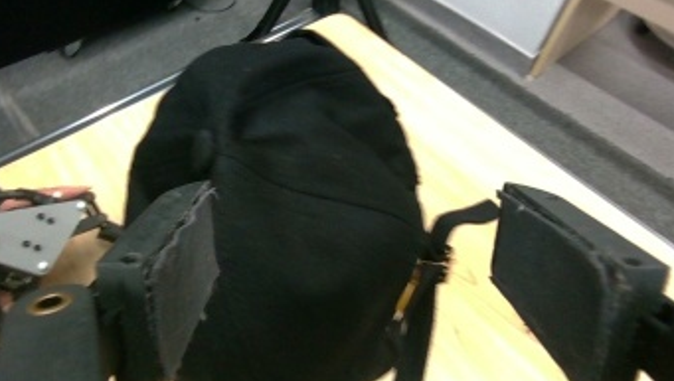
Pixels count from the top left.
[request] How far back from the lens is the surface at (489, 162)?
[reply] 0.51 m.
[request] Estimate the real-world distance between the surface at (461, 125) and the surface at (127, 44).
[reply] 1.40 m.
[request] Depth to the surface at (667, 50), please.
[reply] 1.63 m.
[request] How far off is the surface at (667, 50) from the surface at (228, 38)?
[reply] 1.63 m.
